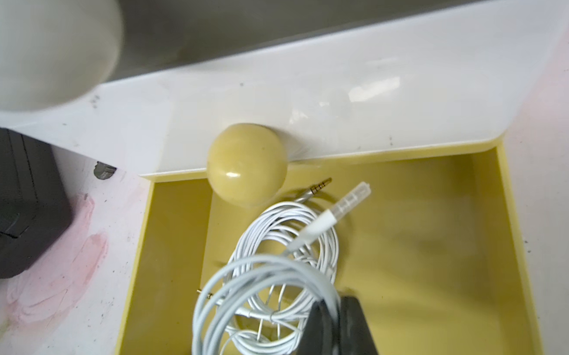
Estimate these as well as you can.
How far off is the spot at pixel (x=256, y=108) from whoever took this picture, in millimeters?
Looks like 94 millimeters.
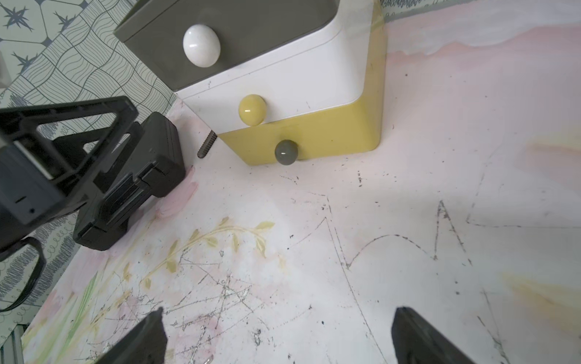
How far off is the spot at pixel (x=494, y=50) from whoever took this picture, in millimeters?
Looks like 274 millimeters.
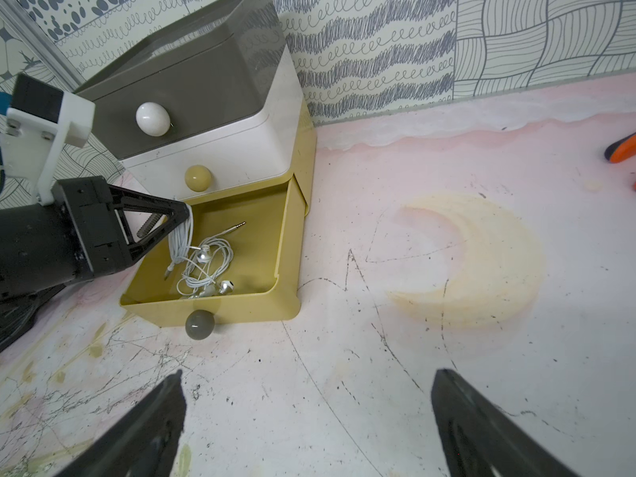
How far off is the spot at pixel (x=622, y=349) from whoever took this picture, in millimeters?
Looks like 194 millimeters.
